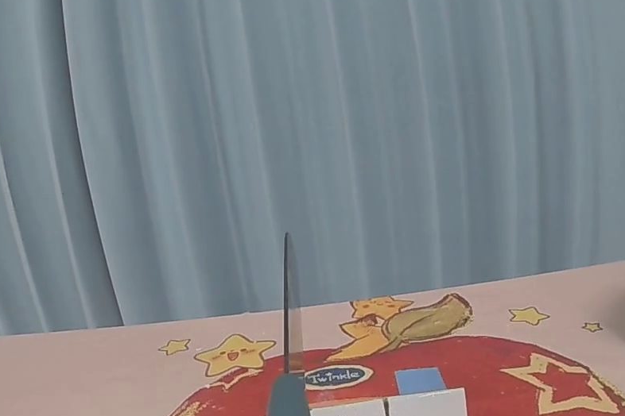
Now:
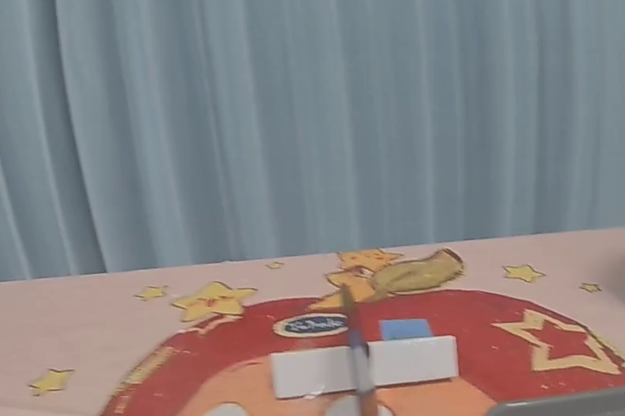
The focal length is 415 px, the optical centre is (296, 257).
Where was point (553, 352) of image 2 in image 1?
[556, 395]
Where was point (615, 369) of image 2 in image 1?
[615, 408]
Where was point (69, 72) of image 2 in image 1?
[82, 126]
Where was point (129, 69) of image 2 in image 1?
[139, 122]
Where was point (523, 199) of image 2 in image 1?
[527, 233]
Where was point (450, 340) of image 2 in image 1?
[461, 391]
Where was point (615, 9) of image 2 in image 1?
[606, 41]
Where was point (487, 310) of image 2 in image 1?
[494, 355]
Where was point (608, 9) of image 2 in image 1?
[600, 41]
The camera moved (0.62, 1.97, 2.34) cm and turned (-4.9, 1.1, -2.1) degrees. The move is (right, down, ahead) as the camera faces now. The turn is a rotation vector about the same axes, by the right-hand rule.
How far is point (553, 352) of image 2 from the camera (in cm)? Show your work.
Same point in image 1: (556, 395)
Lens distortion: too large to triangulate
Depth ~ 26.1 cm
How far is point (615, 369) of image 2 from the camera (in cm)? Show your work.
Same point in image 1: (615, 408)
Lens distortion: too large to triangulate
Depth ~ 23.1 cm
